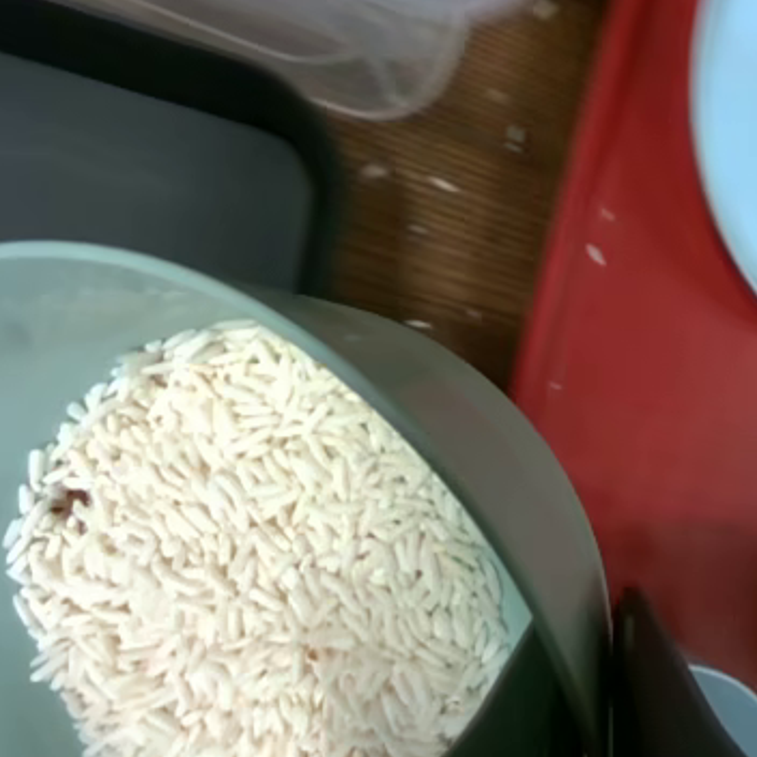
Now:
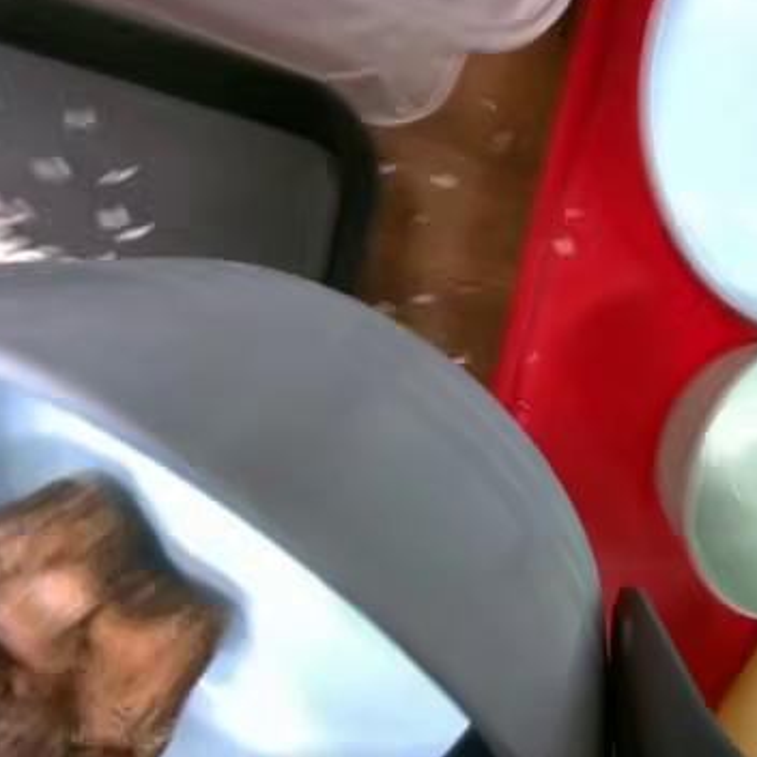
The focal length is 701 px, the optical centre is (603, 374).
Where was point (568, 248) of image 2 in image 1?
[600, 256]
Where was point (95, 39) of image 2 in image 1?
[0, 13]
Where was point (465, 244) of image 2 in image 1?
[472, 258]
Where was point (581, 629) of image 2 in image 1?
on the gripper
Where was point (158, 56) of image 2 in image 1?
[77, 35]
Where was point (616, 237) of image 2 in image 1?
[656, 250]
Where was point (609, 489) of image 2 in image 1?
[642, 545]
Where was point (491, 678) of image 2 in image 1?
on the gripper
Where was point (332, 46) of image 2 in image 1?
[305, 20]
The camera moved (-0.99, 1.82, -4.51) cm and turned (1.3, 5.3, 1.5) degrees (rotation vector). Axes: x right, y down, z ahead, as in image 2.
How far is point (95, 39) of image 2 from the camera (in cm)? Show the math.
Same point in image 1: (0, 13)
Lens distortion: small
With the camera's turn undone = (0, 13) rotated by (-1.3, -5.3, -1.5) degrees = (-125, 19)
Disparity in x = -125 - 95 = -220 px
Pixels from centre = -125 - 603 = -728 px
Depth = (focal length * move right - pixels from centre * move ahead) / disparity = (701 * (-0.99) - (-728) * (-4.51)) / (-220) = (-693.99 - 3283.28) / (-220) = -3977.27 / (-220) = 18.1 cm
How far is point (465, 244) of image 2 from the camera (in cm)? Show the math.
Same point in image 1: (472, 258)
Lens distortion: small
With the camera's turn undone = (472, 258) rotated by (-1.3, -5.3, -1.5) degrees = (401, 276)
Disparity in x = 401 - 465 = -64 px
Pixels from centre = 401 - 603 = -202 px
Depth = (focal length * move right - pixels from centre * move ahead) / disparity = (701 * (-0.99) - (-202) * (-4.51)) / (-64) = (-693.99 - 911.02) / (-64) = -1605.01 / (-64) = 25.1 cm
